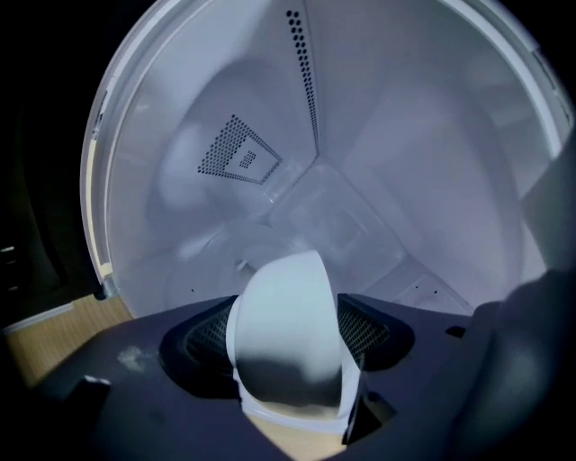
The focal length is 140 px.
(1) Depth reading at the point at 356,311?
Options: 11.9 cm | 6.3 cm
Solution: 6.3 cm
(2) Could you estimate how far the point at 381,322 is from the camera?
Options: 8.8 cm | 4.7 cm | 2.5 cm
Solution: 4.7 cm
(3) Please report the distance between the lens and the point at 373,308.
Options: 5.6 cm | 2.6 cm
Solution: 5.6 cm
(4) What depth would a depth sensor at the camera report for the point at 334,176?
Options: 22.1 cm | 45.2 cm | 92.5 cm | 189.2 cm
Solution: 22.1 cm
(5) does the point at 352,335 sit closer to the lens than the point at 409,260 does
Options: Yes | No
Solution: Yes
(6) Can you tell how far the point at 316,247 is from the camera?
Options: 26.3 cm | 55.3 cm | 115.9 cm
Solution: 26.3 cm
